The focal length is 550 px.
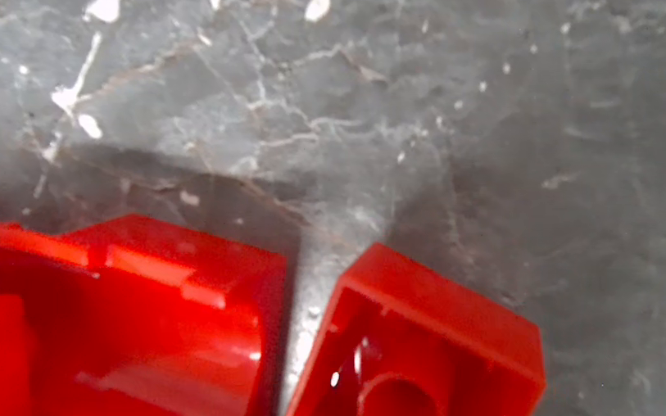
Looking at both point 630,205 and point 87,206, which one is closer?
point 630,205

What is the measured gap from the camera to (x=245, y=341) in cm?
9.8

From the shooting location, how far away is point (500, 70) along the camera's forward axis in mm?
87

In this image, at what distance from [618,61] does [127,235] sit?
85mm

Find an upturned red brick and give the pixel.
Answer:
(410, 403)

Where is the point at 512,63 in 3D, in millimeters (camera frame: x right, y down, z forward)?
(29, -22, 87)

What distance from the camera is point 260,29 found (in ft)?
0.315

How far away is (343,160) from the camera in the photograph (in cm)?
9.7

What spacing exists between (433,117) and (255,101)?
3.1 cm

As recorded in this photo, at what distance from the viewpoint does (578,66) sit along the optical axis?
84 mm

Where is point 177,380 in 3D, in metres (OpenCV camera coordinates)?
(-0.026, 0.028, 0.101)

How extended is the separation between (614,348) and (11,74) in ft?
0.383

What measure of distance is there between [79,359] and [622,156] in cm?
9.9

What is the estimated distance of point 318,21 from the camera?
93mm

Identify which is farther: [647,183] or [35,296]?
[35,296]

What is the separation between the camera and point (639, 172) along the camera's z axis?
0.085 meters

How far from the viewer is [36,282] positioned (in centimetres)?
10.5
